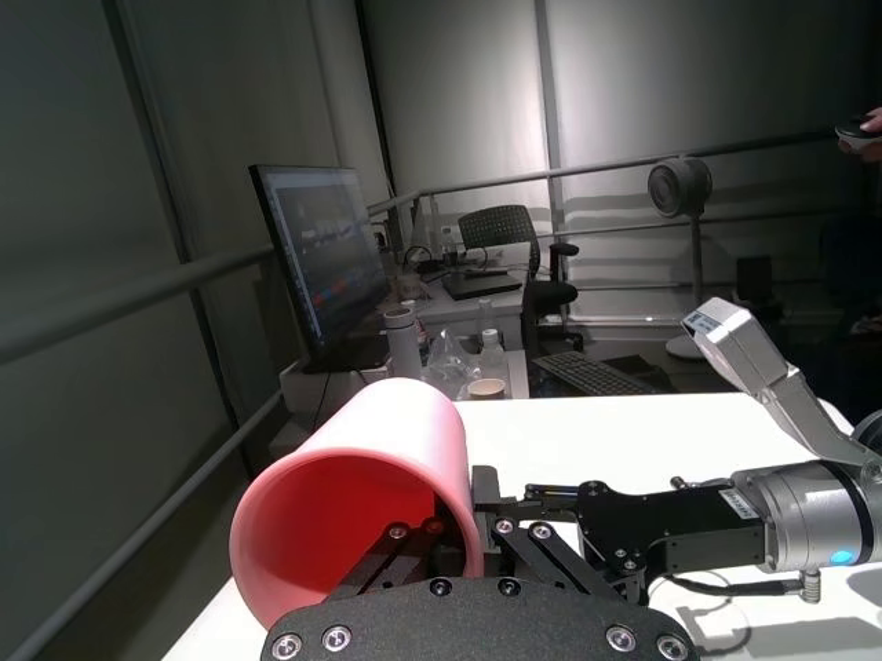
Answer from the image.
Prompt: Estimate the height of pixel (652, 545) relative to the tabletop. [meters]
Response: around 0.124 m

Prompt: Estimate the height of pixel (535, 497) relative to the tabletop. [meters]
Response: around 0.117 m

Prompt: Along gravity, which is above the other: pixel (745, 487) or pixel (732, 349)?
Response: pixel (732, 349)

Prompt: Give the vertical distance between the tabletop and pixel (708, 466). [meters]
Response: around 0.000 m

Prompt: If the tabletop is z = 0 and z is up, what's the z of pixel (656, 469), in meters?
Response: around 0.000 m

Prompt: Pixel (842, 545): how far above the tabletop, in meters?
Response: around 0.108 m

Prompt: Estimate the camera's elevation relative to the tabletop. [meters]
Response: around 0.330 m

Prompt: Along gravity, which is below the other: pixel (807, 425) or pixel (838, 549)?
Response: pixel (838, 549)

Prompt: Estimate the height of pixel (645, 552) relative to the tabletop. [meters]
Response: around 0.125 m

